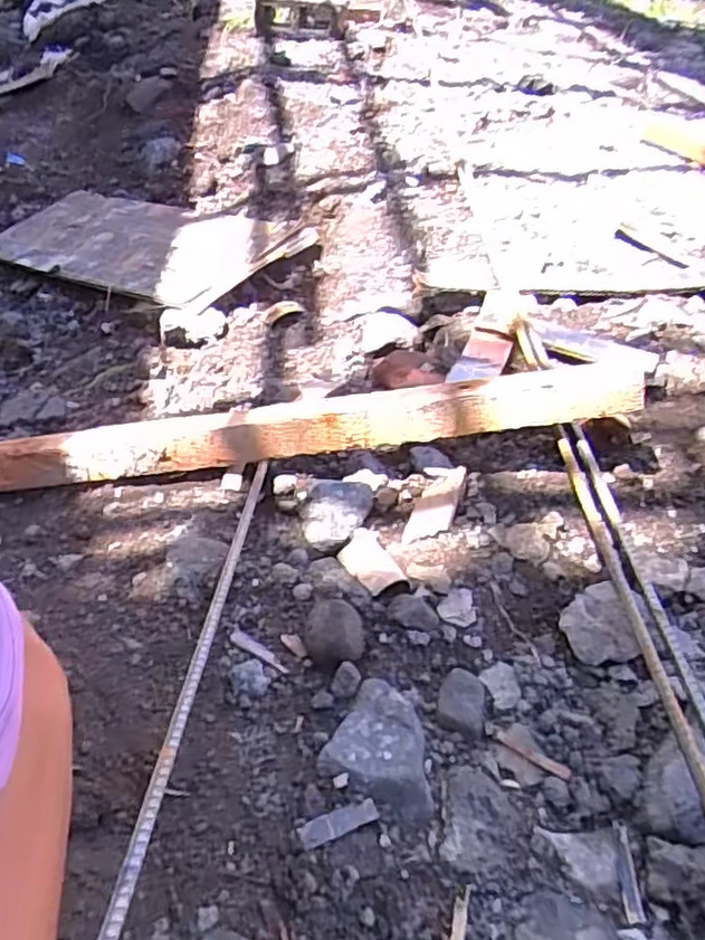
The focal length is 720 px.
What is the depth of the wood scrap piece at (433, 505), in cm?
72.7
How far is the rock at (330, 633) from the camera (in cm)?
58.6
